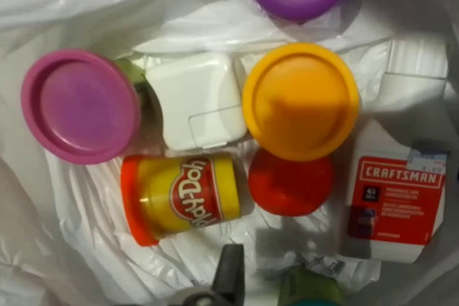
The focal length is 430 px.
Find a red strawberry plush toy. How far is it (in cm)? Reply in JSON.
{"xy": [291, 188], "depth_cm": 21.7}
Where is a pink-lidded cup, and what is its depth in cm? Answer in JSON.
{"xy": [81, 107], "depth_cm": 19.1}
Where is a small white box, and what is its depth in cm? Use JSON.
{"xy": [199, 101], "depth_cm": 21.2}
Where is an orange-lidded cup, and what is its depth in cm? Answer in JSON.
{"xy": [300, 101], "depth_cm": 19.0}
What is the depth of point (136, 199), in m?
0.214
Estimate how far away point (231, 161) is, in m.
0.224
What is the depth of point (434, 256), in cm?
22.8
